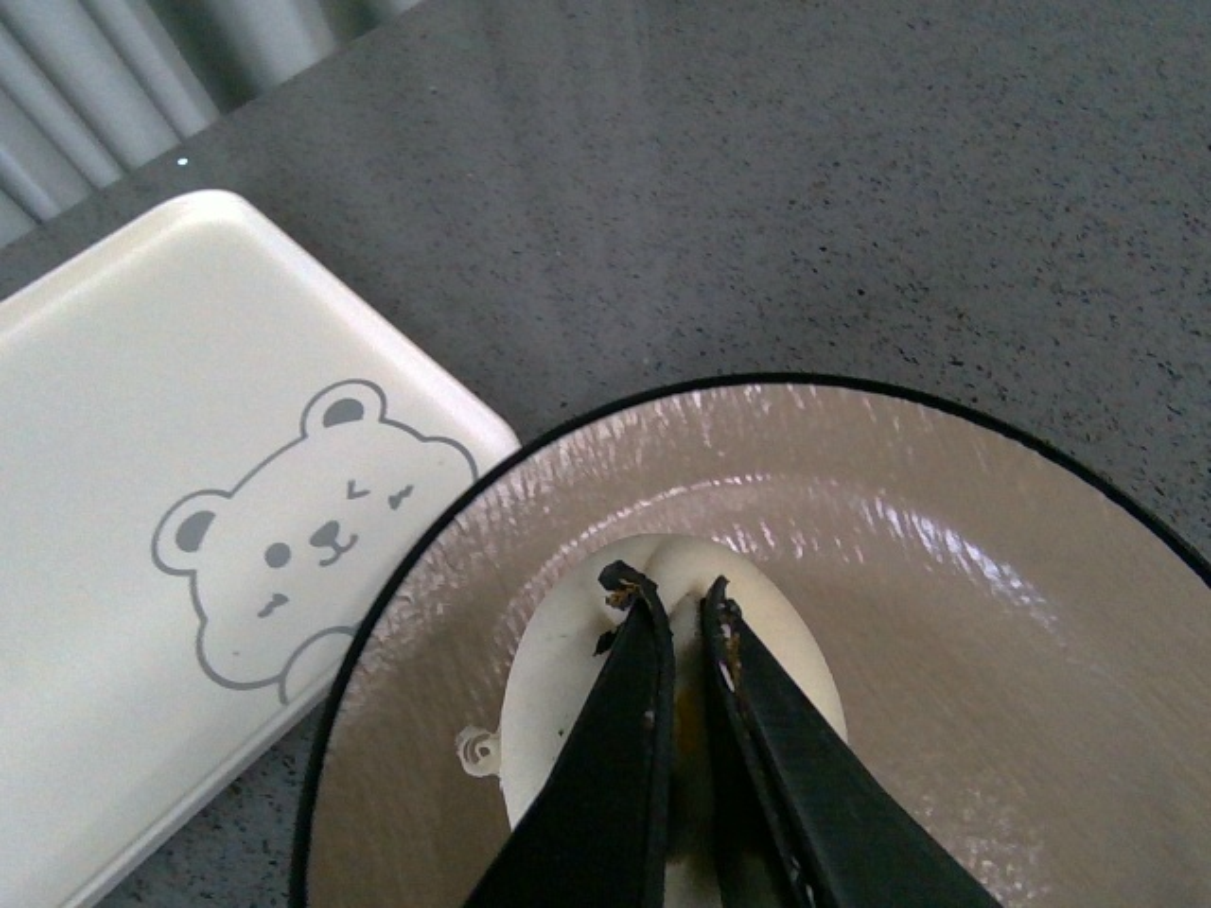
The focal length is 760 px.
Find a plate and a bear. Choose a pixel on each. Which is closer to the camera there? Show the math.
Plate: at (1007, 619), depth ≈ 19.1 cm
Bear: at (288, 553), depth ≈ 27.2 cm
Comparison: 19.1 < 27.2
Answer: plate
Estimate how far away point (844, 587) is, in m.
0.207
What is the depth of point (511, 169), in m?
0.374
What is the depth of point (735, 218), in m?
0.329
